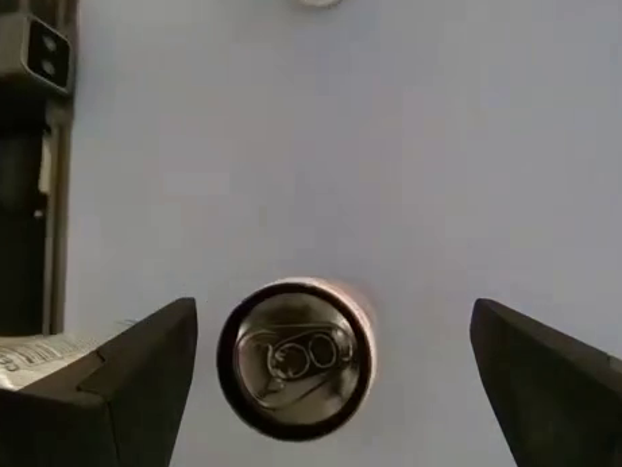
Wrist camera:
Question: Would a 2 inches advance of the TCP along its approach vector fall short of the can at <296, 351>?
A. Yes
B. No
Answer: B

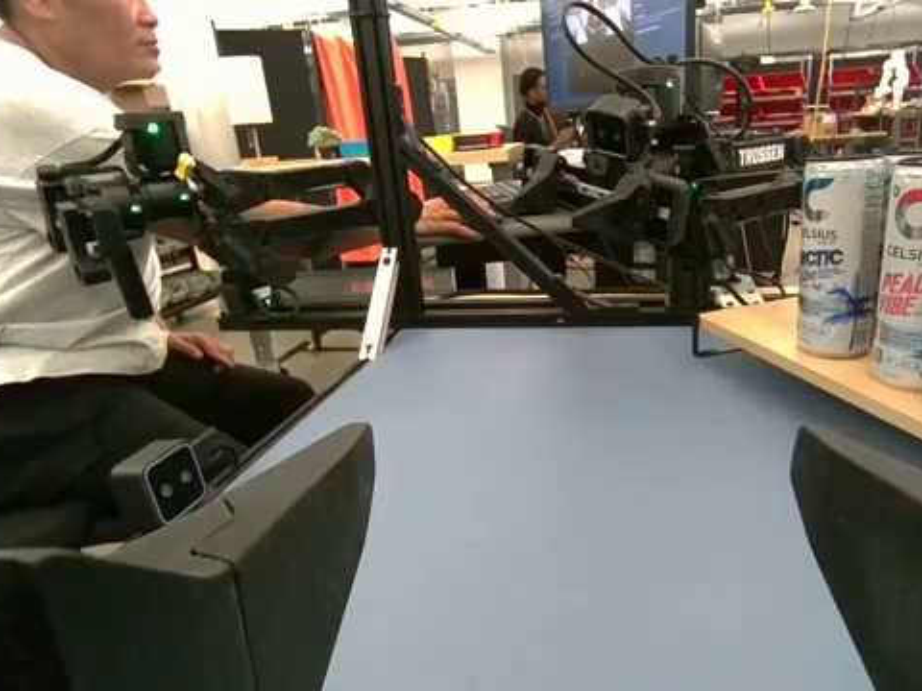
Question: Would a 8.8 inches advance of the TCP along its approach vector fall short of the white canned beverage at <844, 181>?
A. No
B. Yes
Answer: B

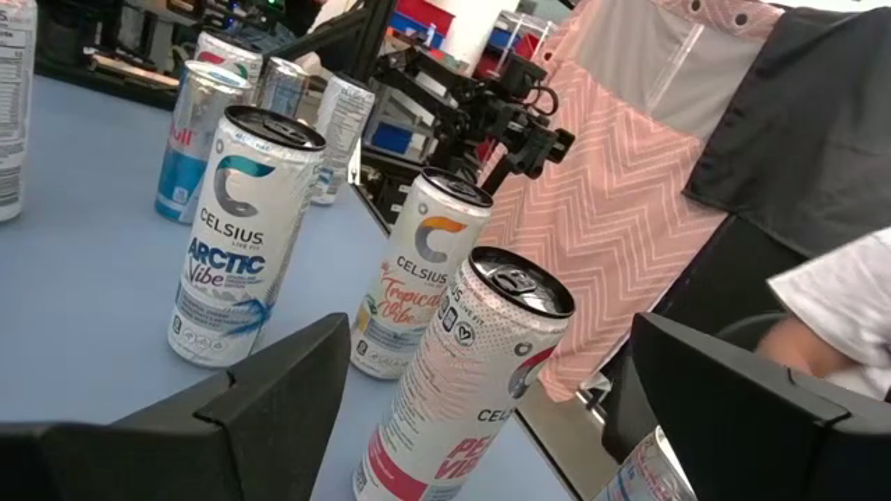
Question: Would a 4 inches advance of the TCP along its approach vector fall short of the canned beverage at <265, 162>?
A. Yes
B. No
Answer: A

